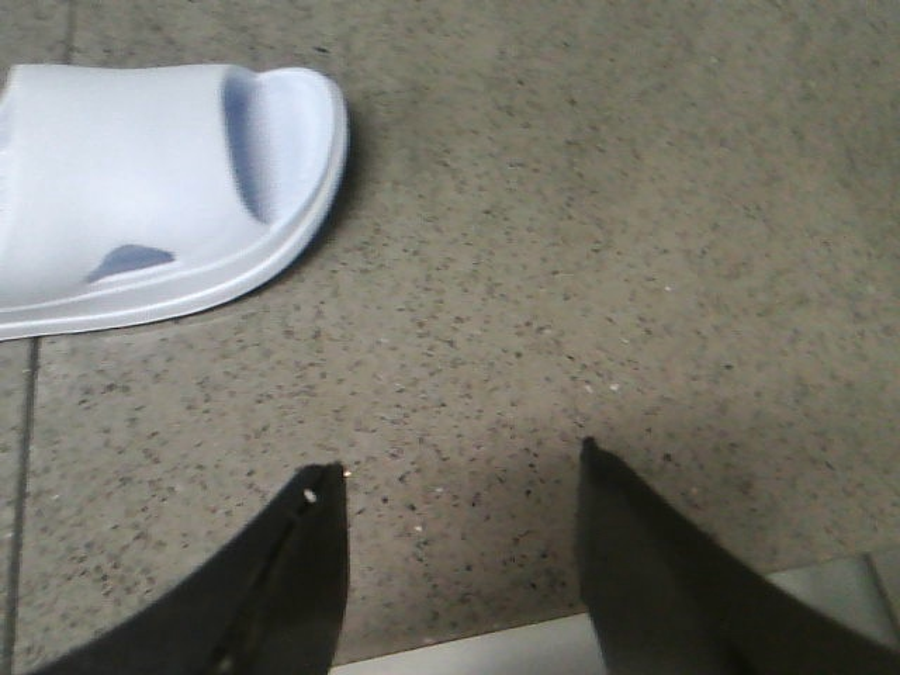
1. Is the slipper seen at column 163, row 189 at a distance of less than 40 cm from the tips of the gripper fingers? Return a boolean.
True
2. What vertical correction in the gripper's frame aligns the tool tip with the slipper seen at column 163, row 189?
Up 2.7 cm
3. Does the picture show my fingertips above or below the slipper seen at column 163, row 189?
Below
